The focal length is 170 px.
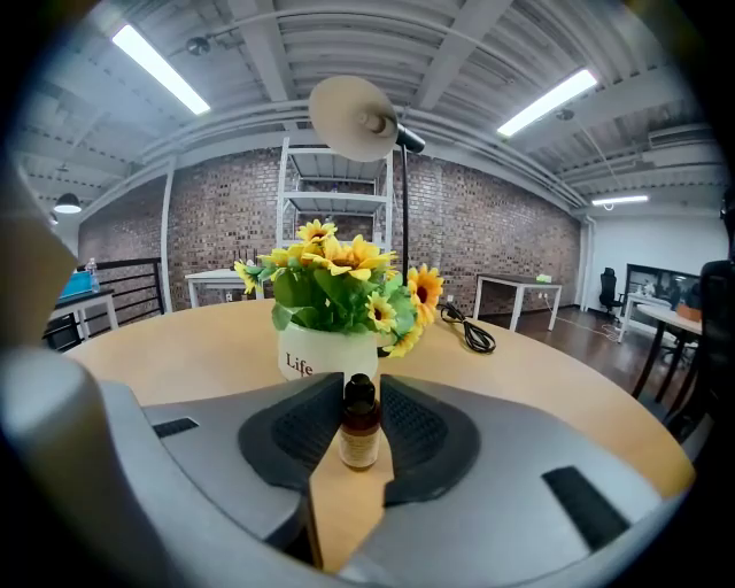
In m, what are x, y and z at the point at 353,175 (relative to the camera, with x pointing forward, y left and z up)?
(1.850, 0.118, 1.332)

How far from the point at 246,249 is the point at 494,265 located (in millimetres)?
3711

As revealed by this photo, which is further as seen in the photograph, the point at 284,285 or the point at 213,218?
the point at 213,218

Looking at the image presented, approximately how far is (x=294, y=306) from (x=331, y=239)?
0.226 feet

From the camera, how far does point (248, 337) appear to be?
0.294 meters

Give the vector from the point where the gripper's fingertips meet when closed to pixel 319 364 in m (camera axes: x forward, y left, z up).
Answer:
(0.051, 0.035, -0.023)

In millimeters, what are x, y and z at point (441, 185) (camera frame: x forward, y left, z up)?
(2135, -1119, 1447)

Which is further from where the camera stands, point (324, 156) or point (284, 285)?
point (324, 156)

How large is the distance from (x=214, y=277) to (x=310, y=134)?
2.115 metres

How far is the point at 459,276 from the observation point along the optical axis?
2368mm

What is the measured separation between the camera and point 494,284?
2.464 m

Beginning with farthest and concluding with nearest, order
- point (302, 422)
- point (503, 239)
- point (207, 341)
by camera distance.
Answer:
1. point (503, 239)
2. point (207, 341)
3. point (302, 422)

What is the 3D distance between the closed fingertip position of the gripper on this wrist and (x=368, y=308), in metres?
0.051

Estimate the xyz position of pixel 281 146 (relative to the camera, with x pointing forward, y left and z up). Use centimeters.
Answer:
(180.8, 108.5, 188.1)

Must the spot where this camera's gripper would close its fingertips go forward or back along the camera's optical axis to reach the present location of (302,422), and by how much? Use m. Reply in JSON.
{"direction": "back", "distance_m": 0.036}

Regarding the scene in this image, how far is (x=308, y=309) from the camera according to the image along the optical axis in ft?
0.471

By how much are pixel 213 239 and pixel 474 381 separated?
2.915 meters

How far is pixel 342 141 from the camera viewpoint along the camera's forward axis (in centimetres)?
26.4

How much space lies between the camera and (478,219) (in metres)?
2.273

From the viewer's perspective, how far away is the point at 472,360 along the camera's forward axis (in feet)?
0.792

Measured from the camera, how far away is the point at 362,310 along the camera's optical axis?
0.146m

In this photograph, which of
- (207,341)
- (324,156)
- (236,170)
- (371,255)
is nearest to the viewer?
(371,255)

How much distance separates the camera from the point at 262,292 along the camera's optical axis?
55.18 inches

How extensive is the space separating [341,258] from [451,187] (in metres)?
2.778

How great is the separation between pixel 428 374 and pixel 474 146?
307.2cm

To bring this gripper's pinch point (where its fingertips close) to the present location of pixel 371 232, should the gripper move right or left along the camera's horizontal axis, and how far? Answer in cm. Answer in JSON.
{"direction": "right", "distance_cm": 11.3}

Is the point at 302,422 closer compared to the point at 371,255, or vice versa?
the point at 302,422
